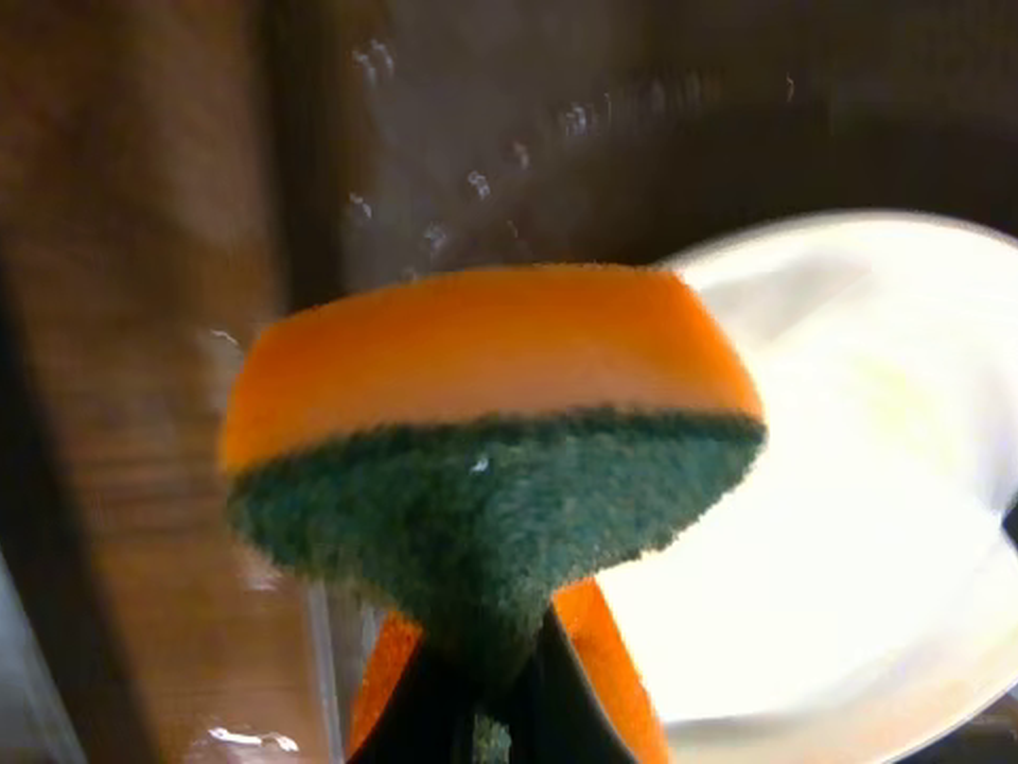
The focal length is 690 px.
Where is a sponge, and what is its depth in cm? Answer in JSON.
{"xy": [495, 421], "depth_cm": 6.2}
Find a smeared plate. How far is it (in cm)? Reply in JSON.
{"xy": [834, 618], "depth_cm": 21.9}
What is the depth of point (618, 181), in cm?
15.4
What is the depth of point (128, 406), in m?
0.167
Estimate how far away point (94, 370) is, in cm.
16.2
